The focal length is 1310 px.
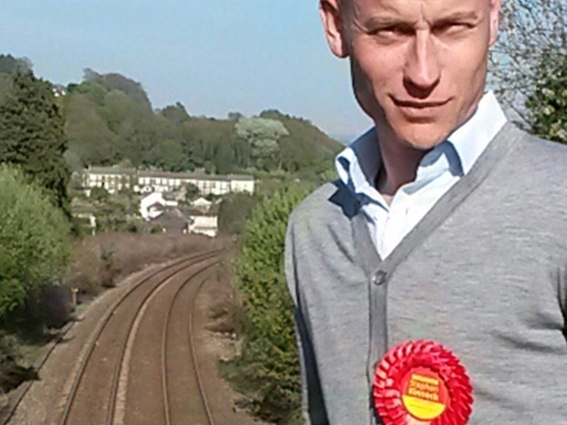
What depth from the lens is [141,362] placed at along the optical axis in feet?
108

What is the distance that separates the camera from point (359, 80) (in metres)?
1.83

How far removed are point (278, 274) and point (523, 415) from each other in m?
27.0

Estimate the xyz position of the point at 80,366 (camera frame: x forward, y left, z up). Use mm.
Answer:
(32272, 5037, -3822)

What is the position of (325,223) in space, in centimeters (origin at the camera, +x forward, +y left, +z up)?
(197, -6, -2)

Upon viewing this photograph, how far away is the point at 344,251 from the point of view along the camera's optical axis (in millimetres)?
1887

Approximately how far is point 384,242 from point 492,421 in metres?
0.31

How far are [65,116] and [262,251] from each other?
87.1 ft

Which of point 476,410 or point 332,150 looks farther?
point 332,150

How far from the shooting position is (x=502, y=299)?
1.64m

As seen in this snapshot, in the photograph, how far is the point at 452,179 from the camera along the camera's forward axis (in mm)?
1766

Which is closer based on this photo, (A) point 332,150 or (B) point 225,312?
(A) point 332,150

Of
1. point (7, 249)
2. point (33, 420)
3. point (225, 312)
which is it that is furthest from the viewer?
point (225, 312)

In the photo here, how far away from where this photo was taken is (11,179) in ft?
134

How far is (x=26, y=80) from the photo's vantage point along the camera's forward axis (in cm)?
4967

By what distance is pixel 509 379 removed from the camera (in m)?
1.65

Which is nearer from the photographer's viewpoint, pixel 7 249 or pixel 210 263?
pixel 7 249

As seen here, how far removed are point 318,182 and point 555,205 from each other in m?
25.6

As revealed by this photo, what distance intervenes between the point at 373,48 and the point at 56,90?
5235 centimetres

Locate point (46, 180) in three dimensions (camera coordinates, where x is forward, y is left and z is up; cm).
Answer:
(4956, 897, 118)

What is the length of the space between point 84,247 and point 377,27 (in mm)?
57277

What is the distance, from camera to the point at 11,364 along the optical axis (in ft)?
101

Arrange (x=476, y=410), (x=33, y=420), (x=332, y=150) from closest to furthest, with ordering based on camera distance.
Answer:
(x=476, y=410), (x=332, y=150), (x=33, y=420)
